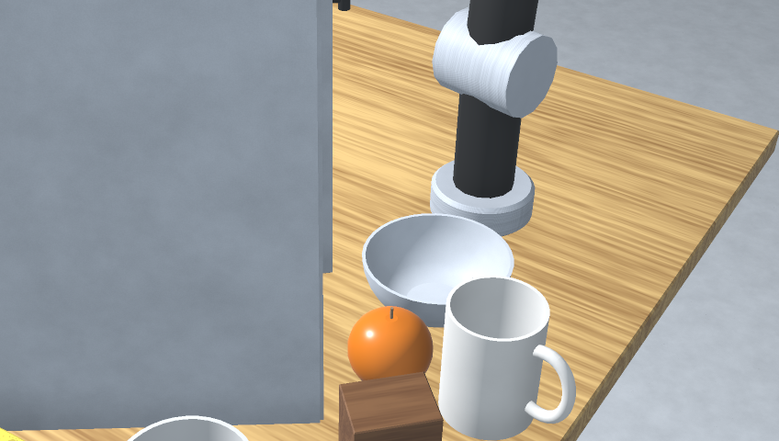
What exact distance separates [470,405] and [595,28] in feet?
9.598

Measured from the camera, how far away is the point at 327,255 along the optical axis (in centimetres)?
96.8

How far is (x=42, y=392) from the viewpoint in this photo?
2.593 ft

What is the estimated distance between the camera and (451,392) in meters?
0.811

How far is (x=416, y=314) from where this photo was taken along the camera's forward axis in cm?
88.2

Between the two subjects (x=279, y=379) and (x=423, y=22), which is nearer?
(x=279, y=379)

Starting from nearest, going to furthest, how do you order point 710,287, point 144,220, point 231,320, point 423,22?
point 144,220, point 231,320, point 710,287, point 423,22

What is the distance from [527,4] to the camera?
0.927 meters

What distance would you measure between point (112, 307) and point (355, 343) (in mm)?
192

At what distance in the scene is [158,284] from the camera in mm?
740

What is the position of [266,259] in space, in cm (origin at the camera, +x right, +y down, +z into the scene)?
(-8.4, 2.7, 73.4)

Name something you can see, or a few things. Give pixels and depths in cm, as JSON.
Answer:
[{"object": "mug", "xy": [498, 368], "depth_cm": 77.5}]

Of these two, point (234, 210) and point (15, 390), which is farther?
point (15, 390)

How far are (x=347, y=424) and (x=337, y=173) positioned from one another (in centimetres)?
43.1

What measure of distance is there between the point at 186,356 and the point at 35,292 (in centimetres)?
11.7

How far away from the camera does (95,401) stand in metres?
0.799

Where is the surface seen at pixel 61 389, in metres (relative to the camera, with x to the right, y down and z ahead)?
(-0.243, 0.125, 0.790)

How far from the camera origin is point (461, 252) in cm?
97.6
